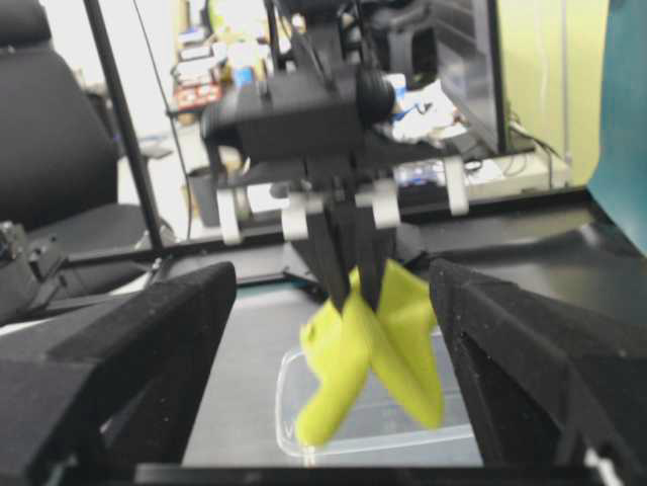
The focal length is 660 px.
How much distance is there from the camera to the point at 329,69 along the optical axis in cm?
35.2

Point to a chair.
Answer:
(50,132)

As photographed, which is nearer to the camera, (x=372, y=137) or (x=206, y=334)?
(x=206, y=334)

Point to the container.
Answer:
[383, 425]

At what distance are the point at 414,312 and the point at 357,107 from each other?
11.4cm

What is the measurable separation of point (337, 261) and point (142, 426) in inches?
10.10

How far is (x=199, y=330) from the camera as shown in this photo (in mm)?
130

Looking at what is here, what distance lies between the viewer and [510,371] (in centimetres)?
10.4

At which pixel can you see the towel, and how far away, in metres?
(369,349), 0.332 metres

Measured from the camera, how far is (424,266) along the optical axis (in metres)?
0.763

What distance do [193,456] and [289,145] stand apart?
31.3cm

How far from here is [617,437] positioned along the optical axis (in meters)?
0.078

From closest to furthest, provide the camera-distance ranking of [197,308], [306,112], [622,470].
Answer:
[622,470] → [197,308] → [306,112]

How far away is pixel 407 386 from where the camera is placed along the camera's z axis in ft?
1.098

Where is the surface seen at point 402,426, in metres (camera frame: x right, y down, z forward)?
(0.068, 0.142, 0.536)

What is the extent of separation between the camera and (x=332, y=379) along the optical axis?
1.082 feet

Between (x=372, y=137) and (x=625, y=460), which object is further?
(x=372, y=137)

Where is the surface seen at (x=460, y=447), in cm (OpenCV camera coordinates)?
(10.2, 14.1, 47.5)

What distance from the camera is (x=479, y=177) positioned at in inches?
45.60

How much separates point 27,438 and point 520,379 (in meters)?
0.069
